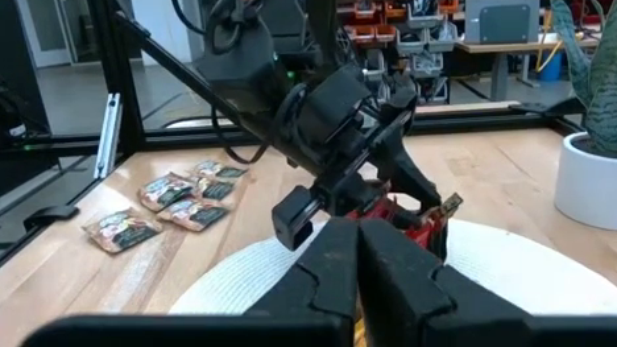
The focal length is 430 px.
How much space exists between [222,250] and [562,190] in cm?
37.1

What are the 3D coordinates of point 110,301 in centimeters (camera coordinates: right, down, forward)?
(-17.8, 11.5, 39.0)

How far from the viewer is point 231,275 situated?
0.404m

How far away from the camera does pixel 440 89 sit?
2807mm

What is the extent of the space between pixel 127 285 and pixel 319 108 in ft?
0.818

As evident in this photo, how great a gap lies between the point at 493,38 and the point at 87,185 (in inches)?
85.34

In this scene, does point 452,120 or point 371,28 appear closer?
point 452,120

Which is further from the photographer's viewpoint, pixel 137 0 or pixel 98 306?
pixel 137 0

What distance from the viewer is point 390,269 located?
0.075 metres

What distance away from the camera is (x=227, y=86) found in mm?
340

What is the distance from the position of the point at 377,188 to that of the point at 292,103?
0.348 ft

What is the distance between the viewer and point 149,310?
0.374 metres

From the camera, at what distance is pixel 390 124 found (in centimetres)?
39.4

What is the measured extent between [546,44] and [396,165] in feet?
7.117

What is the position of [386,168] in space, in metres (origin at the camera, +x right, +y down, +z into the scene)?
(0.071, -0.005, 0.386)

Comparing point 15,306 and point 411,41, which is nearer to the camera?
point 15,306

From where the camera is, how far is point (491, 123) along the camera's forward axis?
72.1 cm

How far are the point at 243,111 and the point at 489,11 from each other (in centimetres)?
219.4

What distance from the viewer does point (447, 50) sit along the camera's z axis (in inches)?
102.40

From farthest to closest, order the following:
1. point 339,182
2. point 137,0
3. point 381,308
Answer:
point 137,0 > point 339,182 > point 381,308

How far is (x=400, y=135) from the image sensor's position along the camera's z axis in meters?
0.402

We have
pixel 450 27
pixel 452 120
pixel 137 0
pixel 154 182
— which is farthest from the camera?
pixel 137 0

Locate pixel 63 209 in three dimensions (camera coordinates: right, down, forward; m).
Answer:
(-0.321, 0.046, 0.565)
